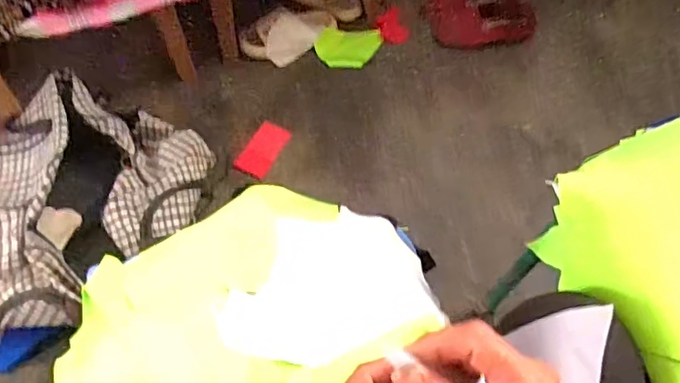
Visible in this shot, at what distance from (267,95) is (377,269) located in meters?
0.685

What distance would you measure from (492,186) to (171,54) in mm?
704

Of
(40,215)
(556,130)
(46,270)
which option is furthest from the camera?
(556,130)

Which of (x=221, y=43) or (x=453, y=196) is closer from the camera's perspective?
(x=453, y=196)

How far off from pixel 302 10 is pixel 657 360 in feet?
3.507

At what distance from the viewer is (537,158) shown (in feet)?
3.726

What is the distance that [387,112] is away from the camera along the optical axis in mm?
1154

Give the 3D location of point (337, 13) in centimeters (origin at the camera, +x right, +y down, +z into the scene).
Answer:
(-0.6, -42.1, 132.0)

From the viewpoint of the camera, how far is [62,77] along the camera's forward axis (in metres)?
1.059

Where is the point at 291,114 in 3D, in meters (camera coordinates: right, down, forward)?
(-0.102, -0.163, 1.188)

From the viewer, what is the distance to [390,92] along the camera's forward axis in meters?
1.204

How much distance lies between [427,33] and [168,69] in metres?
0.592

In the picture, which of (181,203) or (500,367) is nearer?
(500,367)

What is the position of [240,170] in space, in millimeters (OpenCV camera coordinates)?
(-198, -43, 1115)

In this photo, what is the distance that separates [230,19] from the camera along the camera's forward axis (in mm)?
1219

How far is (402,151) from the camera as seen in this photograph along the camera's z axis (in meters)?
1.080

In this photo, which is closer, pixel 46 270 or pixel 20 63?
pixel 46 270

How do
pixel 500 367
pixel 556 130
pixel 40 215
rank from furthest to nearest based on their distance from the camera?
pixel 556 130
pixel 40 215
pixel 500 367

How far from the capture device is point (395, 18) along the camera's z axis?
1.329 meters

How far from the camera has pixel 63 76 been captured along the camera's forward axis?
1.059 m

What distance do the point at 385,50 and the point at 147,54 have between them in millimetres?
525

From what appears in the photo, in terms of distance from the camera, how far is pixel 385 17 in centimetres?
133.2
